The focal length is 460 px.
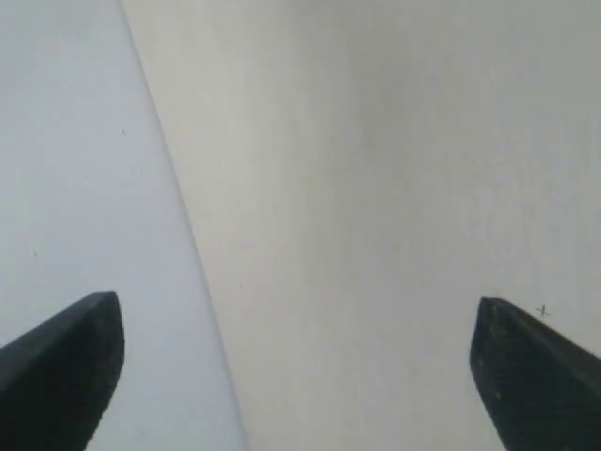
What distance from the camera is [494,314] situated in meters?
0.107

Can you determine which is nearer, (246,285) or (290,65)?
(290,65)

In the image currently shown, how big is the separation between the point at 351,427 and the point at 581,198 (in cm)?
32.9

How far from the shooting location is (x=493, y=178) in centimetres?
29.8

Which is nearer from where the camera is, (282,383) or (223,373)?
(282,383)

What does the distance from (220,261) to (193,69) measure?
0.216 meters

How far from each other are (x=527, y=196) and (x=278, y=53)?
21.8cm

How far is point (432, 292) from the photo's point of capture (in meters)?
0.358

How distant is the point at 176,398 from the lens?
0.547 meters

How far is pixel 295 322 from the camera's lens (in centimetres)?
48.4

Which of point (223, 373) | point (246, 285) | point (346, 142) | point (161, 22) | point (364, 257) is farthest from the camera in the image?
point (223, 373)

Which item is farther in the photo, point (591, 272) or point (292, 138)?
point (292, 138)

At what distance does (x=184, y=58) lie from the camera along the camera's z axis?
46.2 centimetres

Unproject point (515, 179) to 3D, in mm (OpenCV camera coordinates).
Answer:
(134, -15, 289)

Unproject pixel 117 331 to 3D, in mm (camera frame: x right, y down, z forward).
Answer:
(-45, 31, 116)

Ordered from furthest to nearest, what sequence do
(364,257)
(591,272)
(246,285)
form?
(246,285) > (364,257) > (591,272)

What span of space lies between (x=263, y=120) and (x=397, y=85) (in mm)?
141

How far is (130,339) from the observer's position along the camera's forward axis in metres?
0.498

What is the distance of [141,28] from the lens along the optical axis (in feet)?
1.610

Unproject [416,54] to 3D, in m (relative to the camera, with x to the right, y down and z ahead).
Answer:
(0.077, -0.098, 0.304)

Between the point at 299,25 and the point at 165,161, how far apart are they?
24.6 cm

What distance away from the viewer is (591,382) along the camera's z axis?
0.078m

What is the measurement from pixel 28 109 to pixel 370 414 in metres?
0.423
